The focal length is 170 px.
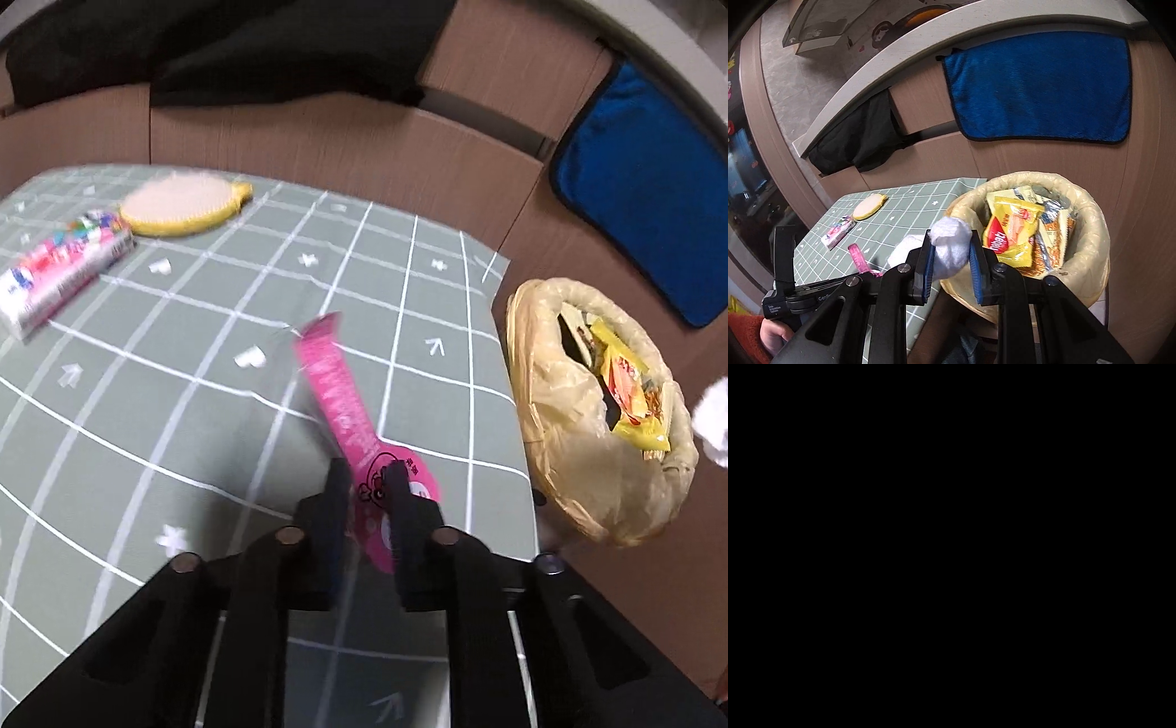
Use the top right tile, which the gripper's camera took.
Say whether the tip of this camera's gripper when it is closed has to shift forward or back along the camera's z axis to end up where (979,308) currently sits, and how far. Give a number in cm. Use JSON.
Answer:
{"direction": "forward", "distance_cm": 3.9}

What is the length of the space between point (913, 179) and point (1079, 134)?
1.407ft

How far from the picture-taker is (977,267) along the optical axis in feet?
0.26

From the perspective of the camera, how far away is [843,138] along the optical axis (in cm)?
45.9

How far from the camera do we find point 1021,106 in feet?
0.86

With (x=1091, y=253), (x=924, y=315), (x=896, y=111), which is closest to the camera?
(x=1091, y=253)

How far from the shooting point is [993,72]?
0.790 ft

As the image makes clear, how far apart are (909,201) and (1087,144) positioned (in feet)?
1.39

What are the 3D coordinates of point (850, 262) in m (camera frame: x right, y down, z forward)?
(-0.210, 0.153, 0.297)

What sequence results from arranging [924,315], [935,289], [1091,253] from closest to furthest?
[1091,253] < [924,315] < [935,289]

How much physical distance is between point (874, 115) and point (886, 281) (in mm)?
414

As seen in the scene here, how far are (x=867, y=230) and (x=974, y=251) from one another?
0.36 m

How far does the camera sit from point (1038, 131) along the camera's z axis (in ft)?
0.91

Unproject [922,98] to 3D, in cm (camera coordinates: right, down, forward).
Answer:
(-6.1, -19.4, 32.7)

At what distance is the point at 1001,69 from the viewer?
23.2 centimetres

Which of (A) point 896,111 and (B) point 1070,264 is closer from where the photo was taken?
(B) point 1070,264

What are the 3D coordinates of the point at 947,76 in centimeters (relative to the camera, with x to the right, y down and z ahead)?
(-0.7, -20.8, 26.7)

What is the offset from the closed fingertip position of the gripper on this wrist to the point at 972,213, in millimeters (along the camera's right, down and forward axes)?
(35, 2, 150)

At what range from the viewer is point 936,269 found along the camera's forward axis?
0.10 meters

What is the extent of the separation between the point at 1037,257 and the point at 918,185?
0.35 m

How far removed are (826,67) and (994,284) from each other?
1.46 metres

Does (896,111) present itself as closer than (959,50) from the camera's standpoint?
No

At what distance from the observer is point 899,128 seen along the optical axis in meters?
0.38

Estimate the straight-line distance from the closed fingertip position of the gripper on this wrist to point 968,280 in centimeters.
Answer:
8.8

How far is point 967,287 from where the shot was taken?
183 millimetres

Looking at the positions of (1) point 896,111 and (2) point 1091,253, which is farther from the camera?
(1) point 896,111

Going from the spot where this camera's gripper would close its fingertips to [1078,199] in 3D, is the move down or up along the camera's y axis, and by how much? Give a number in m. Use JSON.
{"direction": "up", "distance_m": 0.022}
